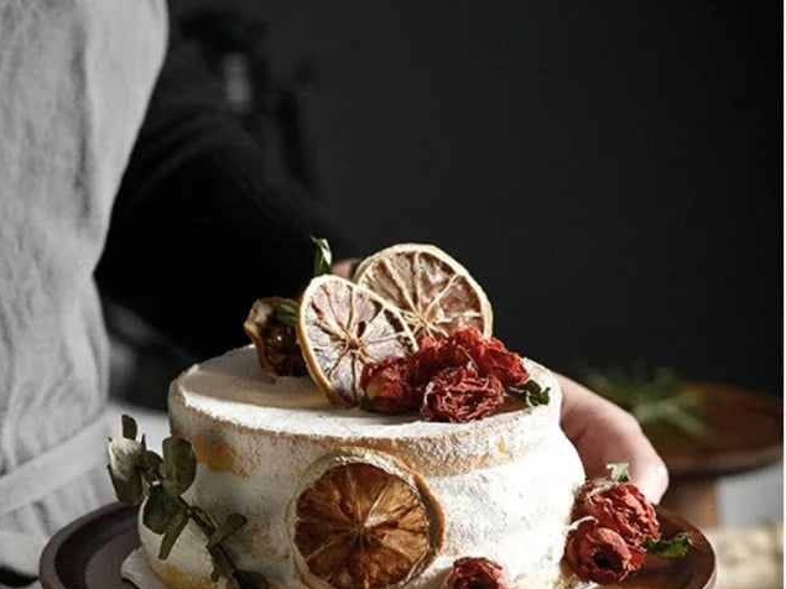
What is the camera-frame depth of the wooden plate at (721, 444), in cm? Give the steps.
Edge pixels: (647, 433), (782, 433)
True size across the line of sight ≈ 10.6 cm
Size in pixels = 782 - 647 = 135 px
Focal length ≈ 2500 px
Depth = focal length * true size / size in pixels = 2500 * 10.6 / 135 = 196.3 cm
